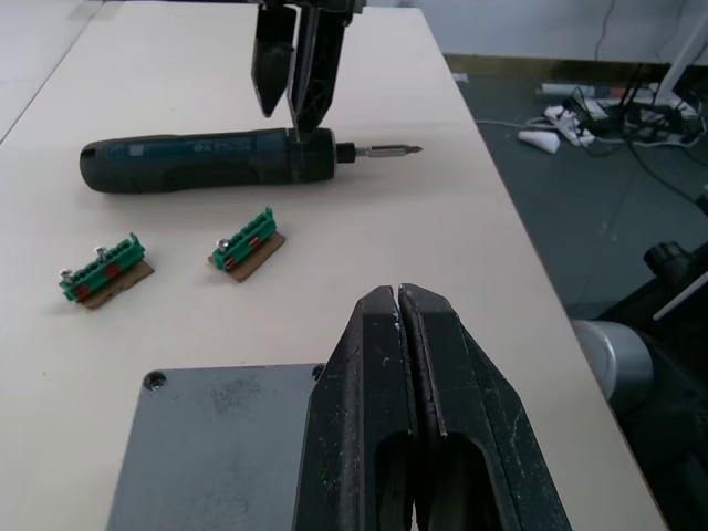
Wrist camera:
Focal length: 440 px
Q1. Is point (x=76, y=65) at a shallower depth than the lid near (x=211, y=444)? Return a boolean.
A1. false

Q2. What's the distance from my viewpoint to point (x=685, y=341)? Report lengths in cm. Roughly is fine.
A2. 36 cm

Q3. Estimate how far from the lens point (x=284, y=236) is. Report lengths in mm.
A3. 292 mm

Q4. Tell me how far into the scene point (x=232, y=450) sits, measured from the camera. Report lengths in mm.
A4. 148 mm

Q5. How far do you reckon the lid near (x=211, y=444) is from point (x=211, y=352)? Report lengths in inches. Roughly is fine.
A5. 4 in

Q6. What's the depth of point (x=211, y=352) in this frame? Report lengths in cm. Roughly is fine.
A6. 23 cm

